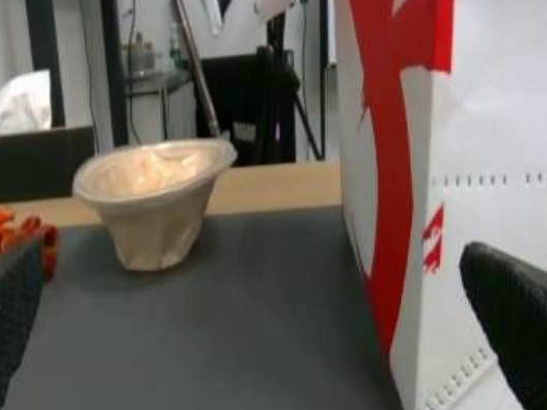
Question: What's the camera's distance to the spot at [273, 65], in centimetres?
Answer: 226.6cm

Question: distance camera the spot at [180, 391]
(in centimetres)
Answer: 30.1cm

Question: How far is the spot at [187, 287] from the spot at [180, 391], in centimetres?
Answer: 13.3cm

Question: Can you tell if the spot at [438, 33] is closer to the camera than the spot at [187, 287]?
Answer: yes

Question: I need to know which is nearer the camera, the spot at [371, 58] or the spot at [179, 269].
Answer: the spot at [371, 58]

